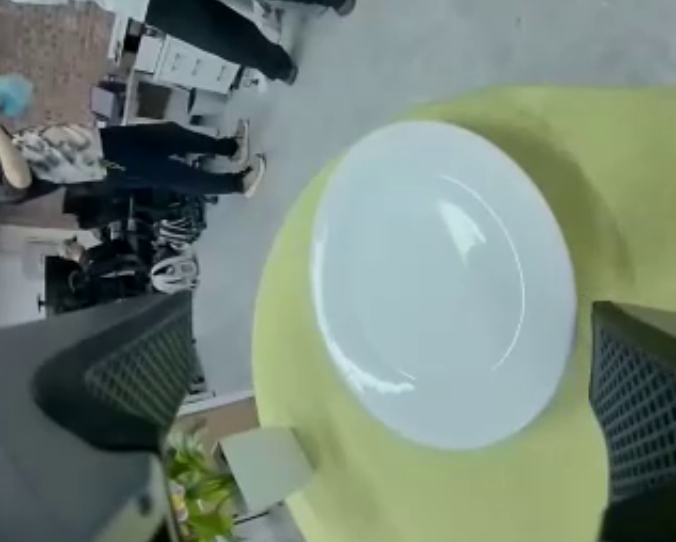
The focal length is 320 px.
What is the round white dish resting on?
A yellow-green surface

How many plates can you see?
There is one plate.

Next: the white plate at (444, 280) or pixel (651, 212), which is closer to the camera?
That would be pixel (651, 212).

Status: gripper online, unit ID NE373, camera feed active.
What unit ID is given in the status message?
NE373

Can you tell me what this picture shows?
A gripper's two dark textured fingers reach toward a shiny white plate on a yellow-green surface, with people standing in a room with a grey floor behind it.

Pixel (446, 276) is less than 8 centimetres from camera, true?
No

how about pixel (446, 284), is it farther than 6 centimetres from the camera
Yes

